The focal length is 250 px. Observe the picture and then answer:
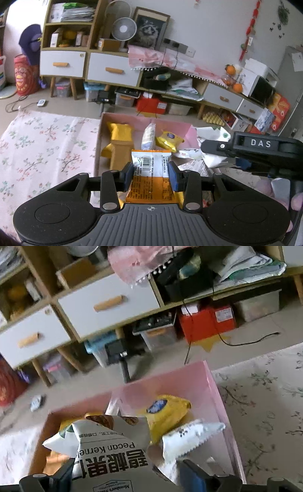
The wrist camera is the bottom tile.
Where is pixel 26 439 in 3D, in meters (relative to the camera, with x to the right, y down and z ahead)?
(-0.227, 0.124, 0.403)

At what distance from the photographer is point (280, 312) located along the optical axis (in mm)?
995

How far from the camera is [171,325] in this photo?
0.977 m

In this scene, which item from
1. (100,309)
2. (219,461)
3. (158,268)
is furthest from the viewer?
(100,309)

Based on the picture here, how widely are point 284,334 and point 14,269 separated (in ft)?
3.521

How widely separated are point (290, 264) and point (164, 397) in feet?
2.881

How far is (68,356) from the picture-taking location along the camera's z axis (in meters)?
1.105

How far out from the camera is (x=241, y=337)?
0.956m

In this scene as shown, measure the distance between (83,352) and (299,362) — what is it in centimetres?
101.5

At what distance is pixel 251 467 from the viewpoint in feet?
0.752

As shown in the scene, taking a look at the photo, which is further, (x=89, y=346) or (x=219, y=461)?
(x=89, y=346)

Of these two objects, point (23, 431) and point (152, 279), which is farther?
point (152, 279)

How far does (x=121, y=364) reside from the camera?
97.7cm

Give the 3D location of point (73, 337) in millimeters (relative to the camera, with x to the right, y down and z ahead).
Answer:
(-326, -139, 1019)

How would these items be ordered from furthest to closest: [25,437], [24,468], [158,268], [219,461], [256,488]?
[158,268]
[25,437]
[24,468]
[219,461]
[256,488]

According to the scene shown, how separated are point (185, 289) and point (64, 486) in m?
0.898

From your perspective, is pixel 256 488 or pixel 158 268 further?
pixel 158 268

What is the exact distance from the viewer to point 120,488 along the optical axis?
4.29 inches

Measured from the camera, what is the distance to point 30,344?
1.011 m

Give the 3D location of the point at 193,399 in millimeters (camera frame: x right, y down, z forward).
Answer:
(57, 40, 335)

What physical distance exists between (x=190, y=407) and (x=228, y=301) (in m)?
0.774

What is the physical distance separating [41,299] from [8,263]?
0.765ft

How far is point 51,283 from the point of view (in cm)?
93.2
